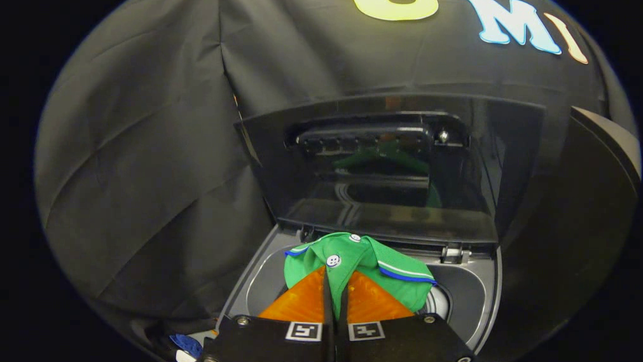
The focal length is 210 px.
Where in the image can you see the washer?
(474,299)

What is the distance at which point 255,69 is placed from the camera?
581mm

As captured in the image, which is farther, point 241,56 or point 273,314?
point 241,56

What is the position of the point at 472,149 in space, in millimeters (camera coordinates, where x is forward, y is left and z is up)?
(168, -151, 37)

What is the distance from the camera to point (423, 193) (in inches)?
9.03

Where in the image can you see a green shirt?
[366, 261]

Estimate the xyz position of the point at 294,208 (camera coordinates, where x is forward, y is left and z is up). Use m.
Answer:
(0.347, 0.045, -0.053)

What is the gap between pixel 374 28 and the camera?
0.470m

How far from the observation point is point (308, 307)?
0.090 meters

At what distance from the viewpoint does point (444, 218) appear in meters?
0.240

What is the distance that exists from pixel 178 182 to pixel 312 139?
54.2 centimetres

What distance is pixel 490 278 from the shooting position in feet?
0.593

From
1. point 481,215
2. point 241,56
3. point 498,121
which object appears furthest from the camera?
point 241,56

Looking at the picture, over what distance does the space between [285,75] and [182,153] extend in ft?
1.430

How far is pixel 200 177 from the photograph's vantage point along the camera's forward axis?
23.66 inches

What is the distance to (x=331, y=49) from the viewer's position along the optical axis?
21.33 inches

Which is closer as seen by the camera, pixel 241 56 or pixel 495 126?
pixel 495 126

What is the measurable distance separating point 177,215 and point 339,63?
761 millimetres

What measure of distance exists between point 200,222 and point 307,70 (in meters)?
0.677
